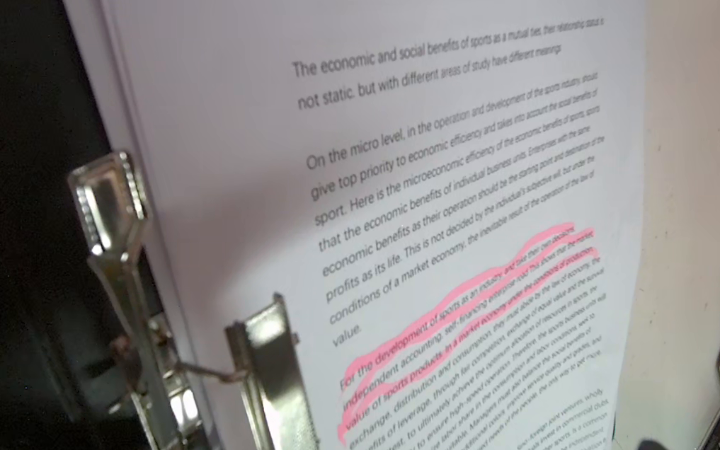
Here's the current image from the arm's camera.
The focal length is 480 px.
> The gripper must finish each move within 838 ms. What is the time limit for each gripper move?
838 ms
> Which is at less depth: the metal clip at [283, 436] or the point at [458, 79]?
metal clip at [283, 436]
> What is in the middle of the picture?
A printed sheet of paper
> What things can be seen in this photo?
A stack of printed paper with pink highlighting and a silver metal clip are in view.
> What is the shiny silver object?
It is a metal clip.
